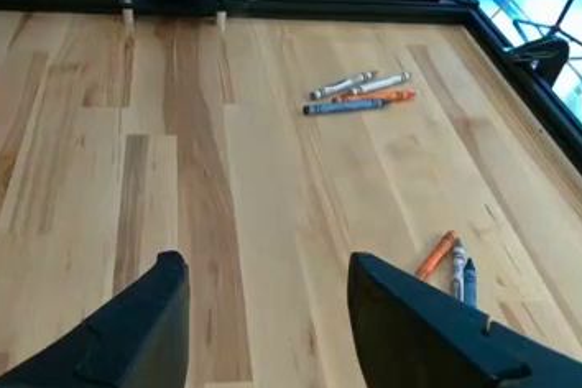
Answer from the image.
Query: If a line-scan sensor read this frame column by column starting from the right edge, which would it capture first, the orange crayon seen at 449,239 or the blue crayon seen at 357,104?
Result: the orange crayon
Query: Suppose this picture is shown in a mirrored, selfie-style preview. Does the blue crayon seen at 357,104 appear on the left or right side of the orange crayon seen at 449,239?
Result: right
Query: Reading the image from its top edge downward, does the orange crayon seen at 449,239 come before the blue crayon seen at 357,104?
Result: no
